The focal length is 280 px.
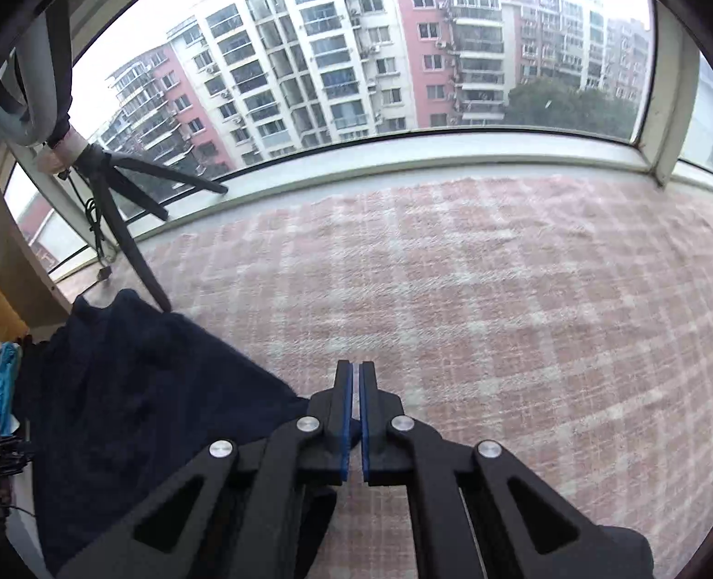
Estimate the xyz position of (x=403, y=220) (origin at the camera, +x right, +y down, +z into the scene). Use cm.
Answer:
(3.9, -5.7, 22.7)

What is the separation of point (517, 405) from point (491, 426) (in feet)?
0.068

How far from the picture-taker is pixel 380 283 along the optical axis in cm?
20.1

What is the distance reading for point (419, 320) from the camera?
18.1 centimetres

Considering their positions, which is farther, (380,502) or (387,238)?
(387,238)

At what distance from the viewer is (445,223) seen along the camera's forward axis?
0.719 feet

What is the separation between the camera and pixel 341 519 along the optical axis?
12.3cm

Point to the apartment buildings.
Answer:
(354, 66)

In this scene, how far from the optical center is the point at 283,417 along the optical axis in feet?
0.526

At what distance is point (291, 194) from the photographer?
0.890ft

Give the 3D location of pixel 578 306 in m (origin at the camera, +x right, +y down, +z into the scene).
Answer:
(0.163, 0.012, 0.161)

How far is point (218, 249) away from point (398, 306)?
18.0cm

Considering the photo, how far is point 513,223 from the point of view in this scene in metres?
0.208

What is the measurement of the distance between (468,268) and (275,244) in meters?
0.161

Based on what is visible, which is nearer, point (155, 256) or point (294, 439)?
point (294, 439)

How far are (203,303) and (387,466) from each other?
21.3 centimetres

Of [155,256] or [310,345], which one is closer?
[310,345]

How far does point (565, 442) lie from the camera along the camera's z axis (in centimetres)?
11.9
